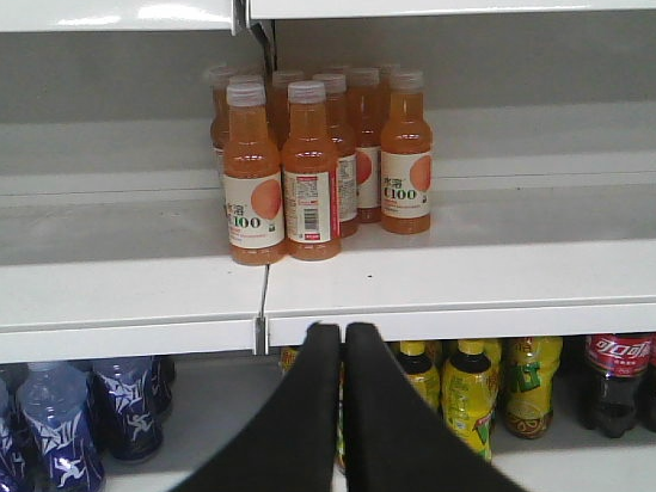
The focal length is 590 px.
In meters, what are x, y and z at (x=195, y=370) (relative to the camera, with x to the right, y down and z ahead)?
(-0.216, 0.204, 0.983)

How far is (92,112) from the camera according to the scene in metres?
0.82

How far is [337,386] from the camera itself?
0.09 meters

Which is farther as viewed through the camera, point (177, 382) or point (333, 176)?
point (177, 382)

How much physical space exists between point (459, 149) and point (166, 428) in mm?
585

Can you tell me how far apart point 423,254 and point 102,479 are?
48.5 cm

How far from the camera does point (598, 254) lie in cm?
66.9

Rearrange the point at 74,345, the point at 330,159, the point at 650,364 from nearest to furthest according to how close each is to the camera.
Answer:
the point at 74,345 < the point at 330,159 < the point at 650,364

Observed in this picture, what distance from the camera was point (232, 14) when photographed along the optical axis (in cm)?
44.9

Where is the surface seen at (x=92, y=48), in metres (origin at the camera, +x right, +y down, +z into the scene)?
(-0.314, -0.264, 0.789)

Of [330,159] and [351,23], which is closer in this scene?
[330,159]

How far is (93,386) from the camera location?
2.473 ft

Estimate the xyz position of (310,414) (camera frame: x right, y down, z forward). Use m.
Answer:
(-0.002, 0.023, 0.083)

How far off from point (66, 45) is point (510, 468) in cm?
80.3

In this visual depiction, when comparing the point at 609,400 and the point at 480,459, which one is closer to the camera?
the point at 480,459

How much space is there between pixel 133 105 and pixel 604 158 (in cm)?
68.7

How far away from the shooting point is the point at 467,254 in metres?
0.68

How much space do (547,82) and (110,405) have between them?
73.2cm

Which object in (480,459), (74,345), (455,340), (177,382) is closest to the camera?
(480,459)

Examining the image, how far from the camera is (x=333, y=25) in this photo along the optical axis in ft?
2.59

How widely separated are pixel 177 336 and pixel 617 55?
0.70 meters

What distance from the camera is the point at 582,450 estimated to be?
2.613 feet

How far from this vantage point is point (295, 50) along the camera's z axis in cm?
80.9
